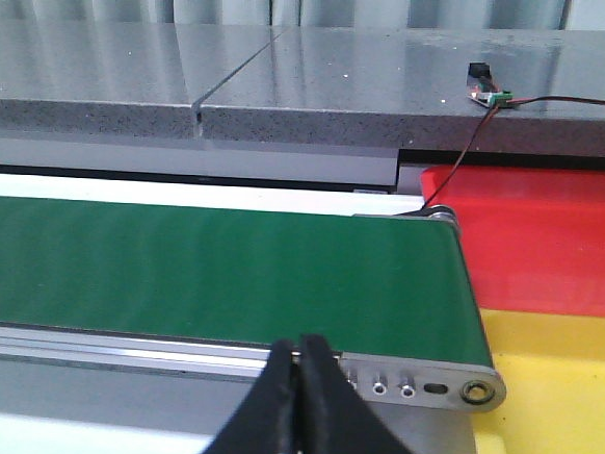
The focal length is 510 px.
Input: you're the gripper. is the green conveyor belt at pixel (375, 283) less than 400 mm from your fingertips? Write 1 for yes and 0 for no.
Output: 1
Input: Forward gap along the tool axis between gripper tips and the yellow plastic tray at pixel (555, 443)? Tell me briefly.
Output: 136 mm in the pointing direction.
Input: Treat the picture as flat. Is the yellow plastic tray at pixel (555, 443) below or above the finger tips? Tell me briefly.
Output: The yellow plastic tray at pixel (555, 443) appears below the finger tips in the picture.
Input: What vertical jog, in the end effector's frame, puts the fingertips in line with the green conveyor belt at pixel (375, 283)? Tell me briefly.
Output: Move 65 mm down.
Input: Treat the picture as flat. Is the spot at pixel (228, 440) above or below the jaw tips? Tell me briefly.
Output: The spot at pixel (228, 440) appears below the jaw tips in the picture.
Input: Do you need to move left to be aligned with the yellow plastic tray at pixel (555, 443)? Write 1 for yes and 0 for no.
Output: 0
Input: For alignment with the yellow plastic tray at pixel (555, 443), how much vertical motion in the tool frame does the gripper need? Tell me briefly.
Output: It's 140 mm down.
